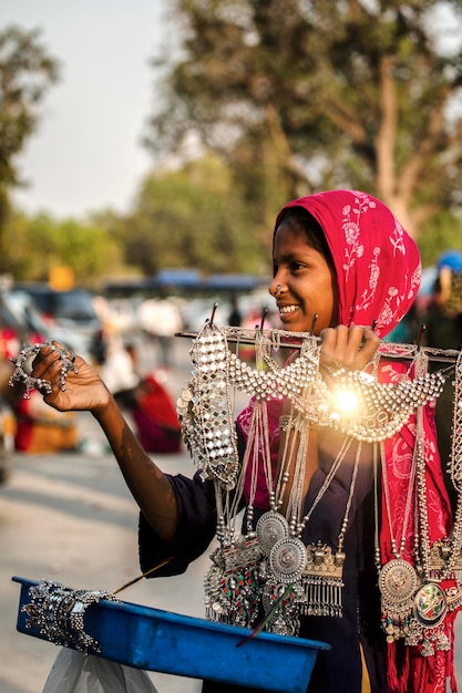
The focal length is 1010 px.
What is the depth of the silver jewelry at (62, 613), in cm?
194.7
